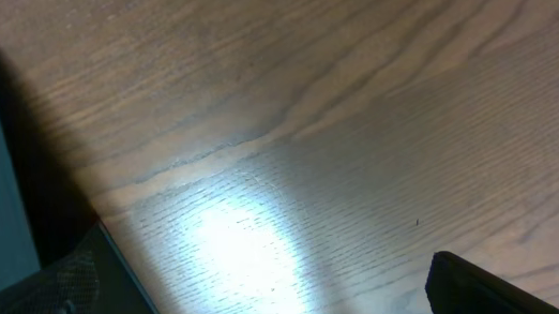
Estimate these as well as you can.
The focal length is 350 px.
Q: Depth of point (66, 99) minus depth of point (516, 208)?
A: -7.2 centimeters
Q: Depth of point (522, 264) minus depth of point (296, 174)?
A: 5.3 centimeters
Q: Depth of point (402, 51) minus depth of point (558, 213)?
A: -6.0 centimeters
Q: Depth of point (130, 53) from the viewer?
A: 23.7 centimeters
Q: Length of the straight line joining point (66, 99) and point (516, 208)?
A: 37.8 centimeters
